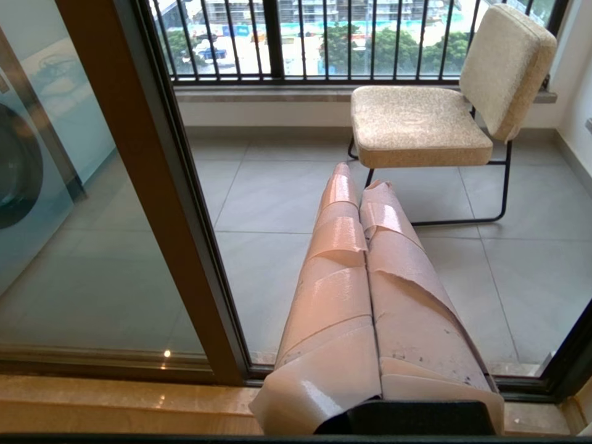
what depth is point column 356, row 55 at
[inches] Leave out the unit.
87.5
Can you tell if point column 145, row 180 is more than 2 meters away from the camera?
nope
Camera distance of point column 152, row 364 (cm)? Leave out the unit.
121.0
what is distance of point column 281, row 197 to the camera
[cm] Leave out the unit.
204.4
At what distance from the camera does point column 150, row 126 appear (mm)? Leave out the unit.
657
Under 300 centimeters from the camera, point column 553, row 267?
yep
